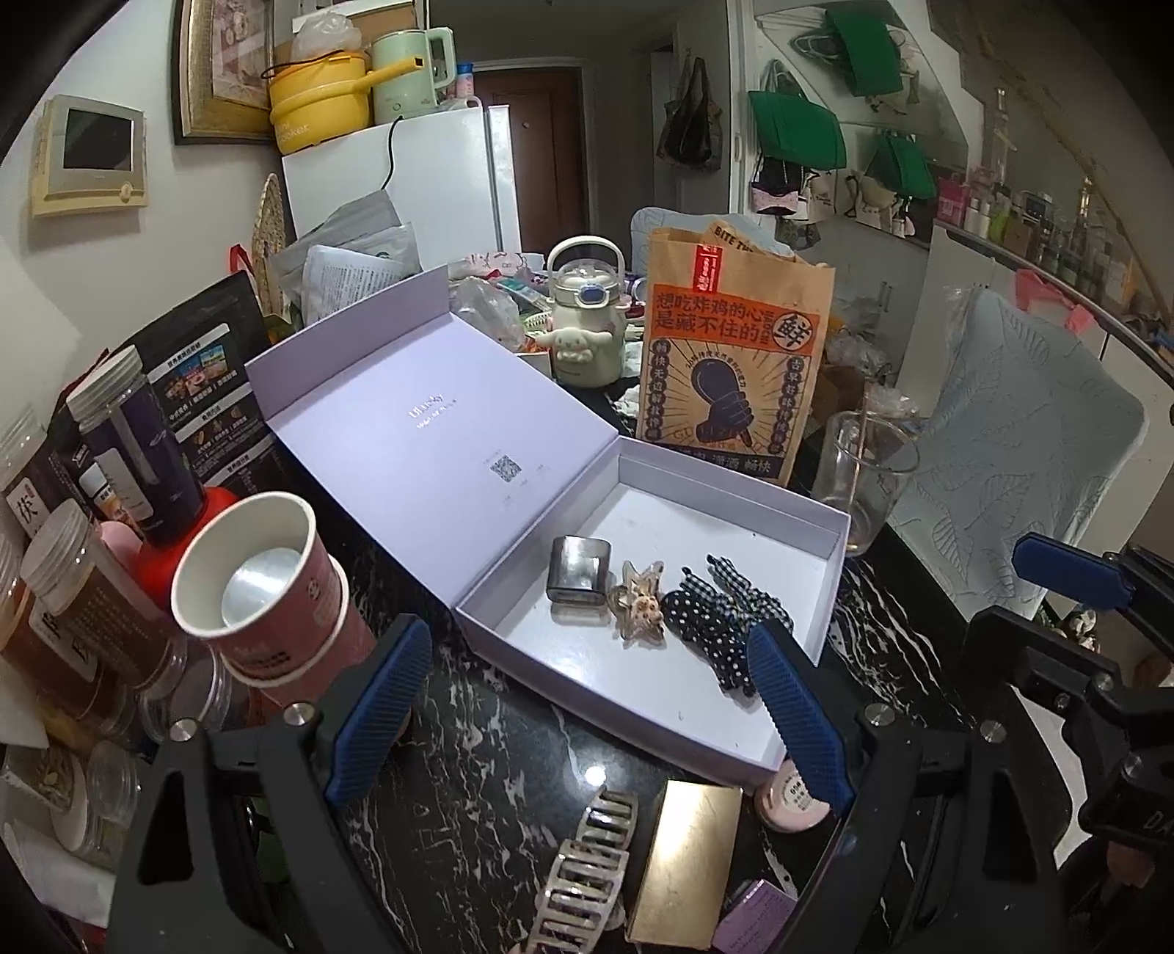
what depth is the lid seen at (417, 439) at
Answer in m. Roughly 0.335 metres
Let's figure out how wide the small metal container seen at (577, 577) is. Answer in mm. Roughly 44 millimetres
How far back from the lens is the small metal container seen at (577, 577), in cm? Roughly 32.3 centimetres
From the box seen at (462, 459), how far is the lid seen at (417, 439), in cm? Roughly 4.0 centimetres
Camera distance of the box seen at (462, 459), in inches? Roughly 13.4 inches
